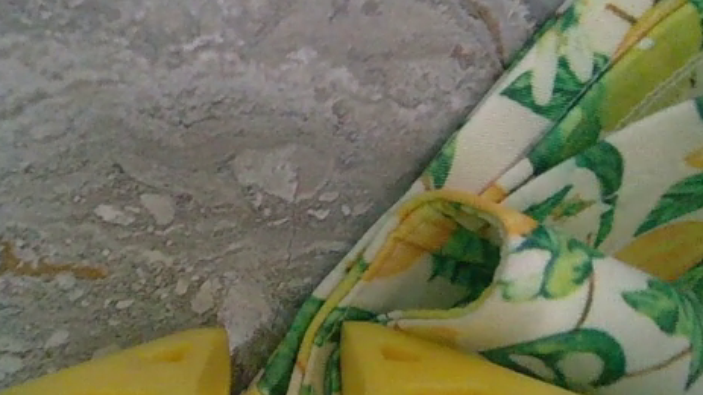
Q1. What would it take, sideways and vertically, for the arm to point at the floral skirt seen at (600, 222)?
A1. I'd say 5.1 centimeters right and 1.8 centimeters up.

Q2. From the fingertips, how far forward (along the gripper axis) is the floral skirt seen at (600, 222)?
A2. Something like 1.1 centimeters.

